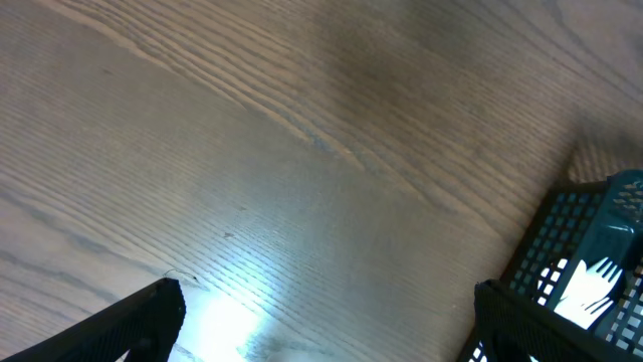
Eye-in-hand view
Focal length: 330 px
the dark basket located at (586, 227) side relative to gripper (left/right): Right.
the dark basket along-axis offset from the jaw tips: 149 mm.
